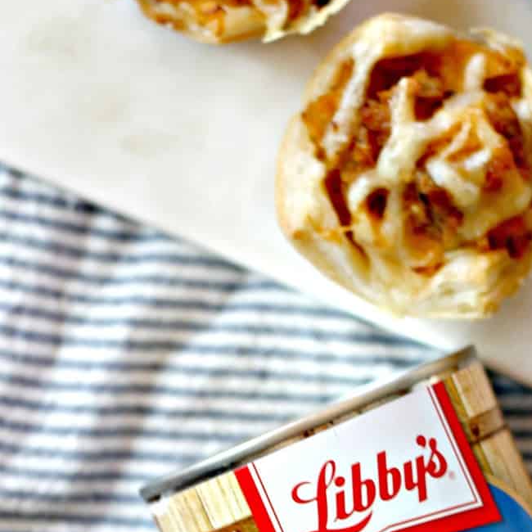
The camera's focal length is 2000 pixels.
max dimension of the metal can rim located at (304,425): 3 in.
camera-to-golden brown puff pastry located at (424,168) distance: 17 in.
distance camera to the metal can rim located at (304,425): 15 in.
